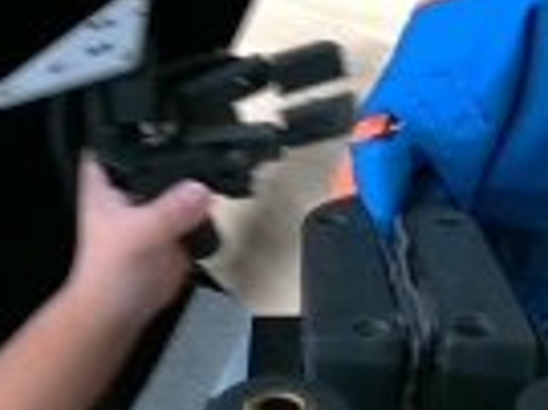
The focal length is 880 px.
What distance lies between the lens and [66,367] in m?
0.507

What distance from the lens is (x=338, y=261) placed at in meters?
0.095

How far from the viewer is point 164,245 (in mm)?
474

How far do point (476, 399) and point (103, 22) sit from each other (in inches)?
14.88

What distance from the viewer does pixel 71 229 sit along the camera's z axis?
1426 millimetres

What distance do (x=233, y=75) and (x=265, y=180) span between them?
4.05 inches

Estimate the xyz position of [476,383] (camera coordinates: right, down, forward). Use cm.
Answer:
(1.8, 1.6, 7.8)

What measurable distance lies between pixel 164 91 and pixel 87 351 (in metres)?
0.156

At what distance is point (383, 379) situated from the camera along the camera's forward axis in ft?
0.265

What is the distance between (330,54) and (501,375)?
40.8 centimetres

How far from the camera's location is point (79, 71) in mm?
418

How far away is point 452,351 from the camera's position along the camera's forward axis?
0.254 feet

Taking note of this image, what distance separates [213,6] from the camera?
1379 mm

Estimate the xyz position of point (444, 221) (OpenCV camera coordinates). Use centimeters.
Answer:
(2.1, 0.2, 10.8)

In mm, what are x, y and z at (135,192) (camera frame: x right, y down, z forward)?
(-70, -6, 455)

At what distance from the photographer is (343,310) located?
0.085 meters
